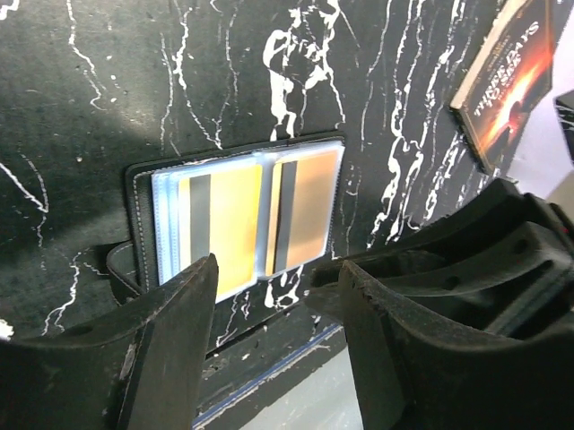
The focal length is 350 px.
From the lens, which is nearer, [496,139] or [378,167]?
[378,167]

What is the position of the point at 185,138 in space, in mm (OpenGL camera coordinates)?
(-49, 40, -180)

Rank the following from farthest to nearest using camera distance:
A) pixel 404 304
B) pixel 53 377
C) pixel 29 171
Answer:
1. pixel 29 171
2. pixel 404 304
3. pixel 53 377

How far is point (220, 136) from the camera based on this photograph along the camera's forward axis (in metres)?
0.193

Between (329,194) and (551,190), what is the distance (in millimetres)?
559

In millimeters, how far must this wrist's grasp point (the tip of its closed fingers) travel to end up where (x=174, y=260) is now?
71

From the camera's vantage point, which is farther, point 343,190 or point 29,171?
point 343,190

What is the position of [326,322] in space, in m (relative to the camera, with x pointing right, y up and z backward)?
(0.049, -0.112, -0.375)

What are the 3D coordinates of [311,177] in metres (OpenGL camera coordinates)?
(0.021, 0.027, -0.238)

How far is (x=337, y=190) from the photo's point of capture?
28.7cm

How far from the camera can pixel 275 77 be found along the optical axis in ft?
0.659

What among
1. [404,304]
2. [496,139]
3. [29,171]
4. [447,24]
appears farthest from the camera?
[496,139]

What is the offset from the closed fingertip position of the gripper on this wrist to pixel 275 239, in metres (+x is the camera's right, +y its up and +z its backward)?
(-0.001, 0.004, -0.093)

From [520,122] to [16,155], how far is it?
1.922 feet

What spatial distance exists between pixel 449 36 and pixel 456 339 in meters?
0.323

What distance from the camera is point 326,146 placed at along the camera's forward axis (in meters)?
0.236

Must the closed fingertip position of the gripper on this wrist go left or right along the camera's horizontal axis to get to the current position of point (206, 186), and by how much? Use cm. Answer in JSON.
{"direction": "left", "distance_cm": 3.7}

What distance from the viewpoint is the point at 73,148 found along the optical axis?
0.483ft

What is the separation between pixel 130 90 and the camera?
6.01 inches

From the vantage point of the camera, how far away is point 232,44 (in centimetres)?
17.5

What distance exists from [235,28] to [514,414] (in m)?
0.183

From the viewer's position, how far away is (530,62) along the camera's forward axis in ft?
1.351

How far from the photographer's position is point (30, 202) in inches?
5.70

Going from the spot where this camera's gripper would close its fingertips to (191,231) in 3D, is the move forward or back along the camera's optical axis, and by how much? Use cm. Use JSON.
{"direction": "forward", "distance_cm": 4.3}

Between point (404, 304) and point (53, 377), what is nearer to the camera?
point (53, 377)

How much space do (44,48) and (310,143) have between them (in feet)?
0.491

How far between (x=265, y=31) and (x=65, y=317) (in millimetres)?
180
